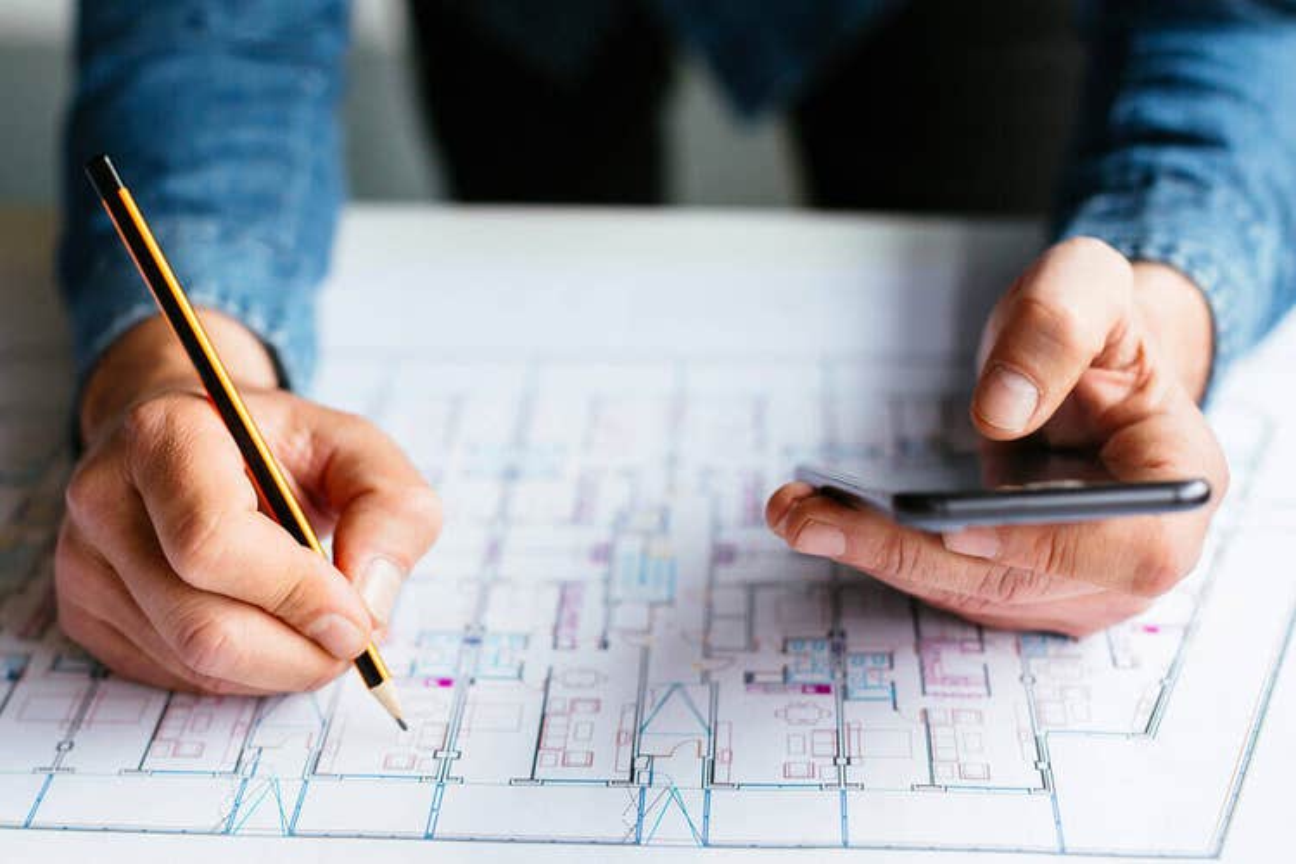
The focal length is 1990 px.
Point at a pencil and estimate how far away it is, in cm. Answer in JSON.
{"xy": [220, 394], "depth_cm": 55.1}
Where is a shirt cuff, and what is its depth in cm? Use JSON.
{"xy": [204, 289], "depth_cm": 67.3}
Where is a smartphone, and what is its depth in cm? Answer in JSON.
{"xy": [1001, 489], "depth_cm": 49.5}
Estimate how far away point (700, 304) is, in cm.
76.3
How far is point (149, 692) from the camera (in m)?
0.588
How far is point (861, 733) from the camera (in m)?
0.563
